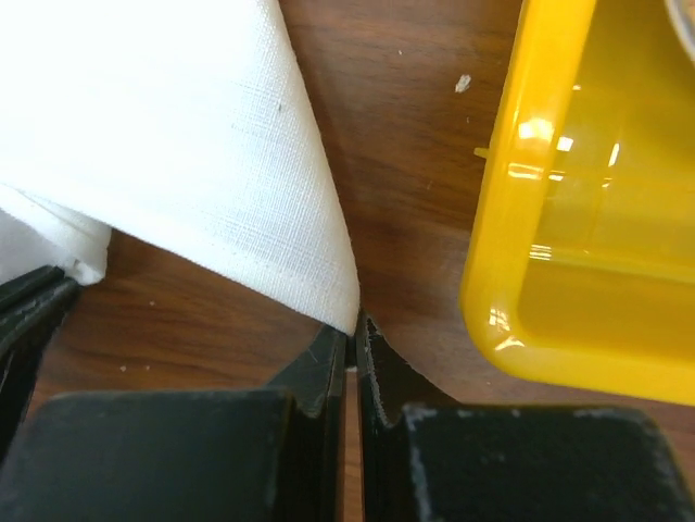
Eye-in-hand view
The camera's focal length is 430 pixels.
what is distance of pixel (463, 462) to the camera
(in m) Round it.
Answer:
It's about 0.03 m away.
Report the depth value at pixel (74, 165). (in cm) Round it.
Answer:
Somewhere near 14 cm.
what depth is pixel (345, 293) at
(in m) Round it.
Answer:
0.13 m from the camera.
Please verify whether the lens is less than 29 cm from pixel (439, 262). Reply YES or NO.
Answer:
YES
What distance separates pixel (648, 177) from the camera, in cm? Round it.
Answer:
The depth is 14 cm.
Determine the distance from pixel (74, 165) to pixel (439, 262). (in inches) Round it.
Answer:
The distance is about 5 in.
